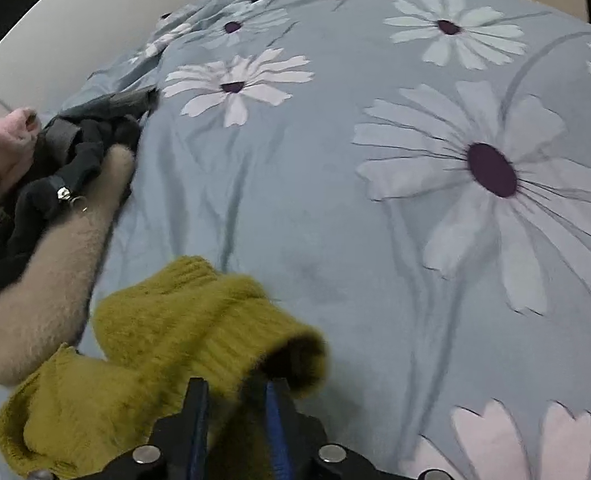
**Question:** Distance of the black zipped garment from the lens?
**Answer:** 312 mm

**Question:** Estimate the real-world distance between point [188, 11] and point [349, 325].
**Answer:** 999 mm

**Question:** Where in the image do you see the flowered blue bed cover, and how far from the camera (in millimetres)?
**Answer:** [350, 249], 249 mm

